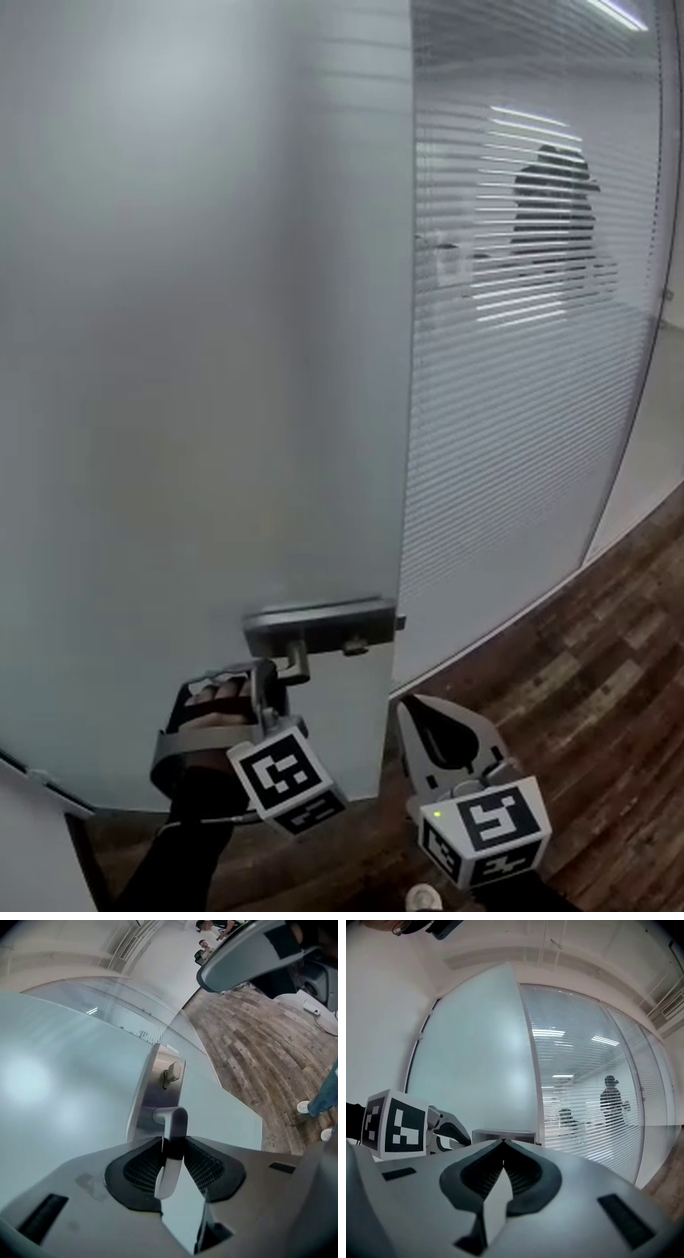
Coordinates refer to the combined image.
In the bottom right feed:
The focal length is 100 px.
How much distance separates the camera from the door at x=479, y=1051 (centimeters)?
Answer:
Around 59.3 cm.
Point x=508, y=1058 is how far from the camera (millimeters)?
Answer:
Around 592 mm.
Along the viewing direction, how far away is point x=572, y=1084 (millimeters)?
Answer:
Around 567 mm.
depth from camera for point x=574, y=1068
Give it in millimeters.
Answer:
Around 588 mm.
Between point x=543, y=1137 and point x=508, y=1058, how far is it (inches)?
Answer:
Around 19.2 in.
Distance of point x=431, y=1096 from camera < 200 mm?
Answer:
No.
